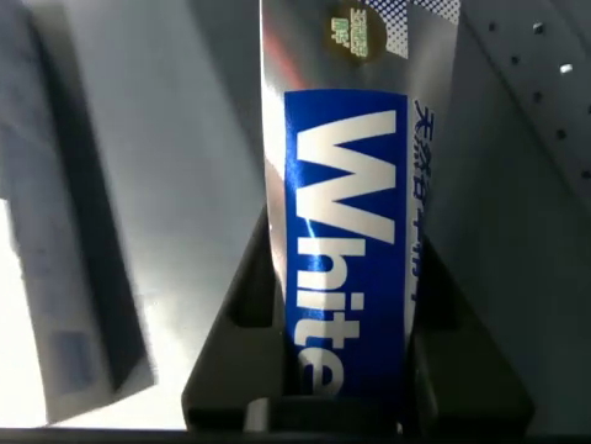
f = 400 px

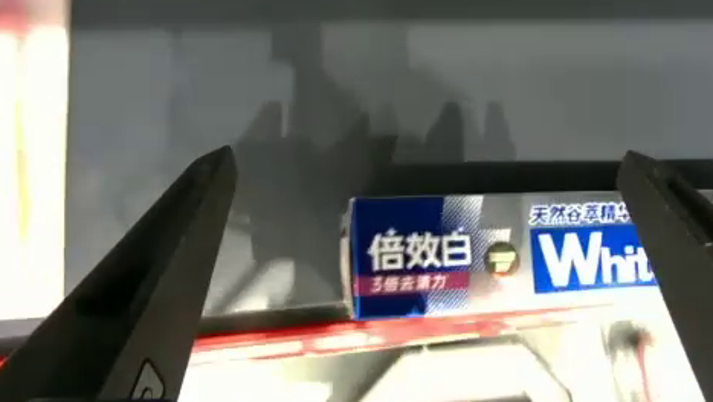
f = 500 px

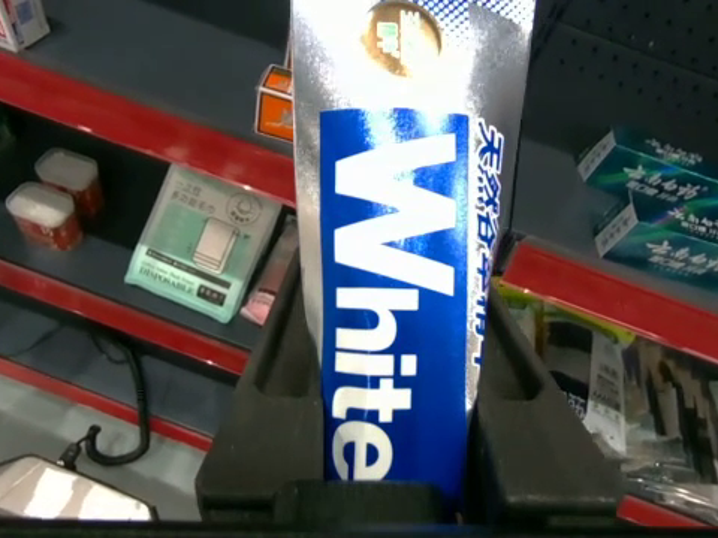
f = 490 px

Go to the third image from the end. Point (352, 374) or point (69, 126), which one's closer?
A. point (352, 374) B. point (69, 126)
A
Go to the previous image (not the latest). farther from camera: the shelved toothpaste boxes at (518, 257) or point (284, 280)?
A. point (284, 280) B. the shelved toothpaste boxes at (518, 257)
A
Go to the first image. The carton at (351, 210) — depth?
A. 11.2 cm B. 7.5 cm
B
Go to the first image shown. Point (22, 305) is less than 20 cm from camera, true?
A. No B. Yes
B
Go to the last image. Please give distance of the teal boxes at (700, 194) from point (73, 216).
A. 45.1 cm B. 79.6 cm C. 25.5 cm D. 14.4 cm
B
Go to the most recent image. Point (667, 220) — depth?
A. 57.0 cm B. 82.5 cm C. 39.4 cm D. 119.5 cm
C
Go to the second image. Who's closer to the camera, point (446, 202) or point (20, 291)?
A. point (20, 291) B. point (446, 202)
B
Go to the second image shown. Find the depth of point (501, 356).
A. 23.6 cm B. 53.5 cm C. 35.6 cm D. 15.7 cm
A
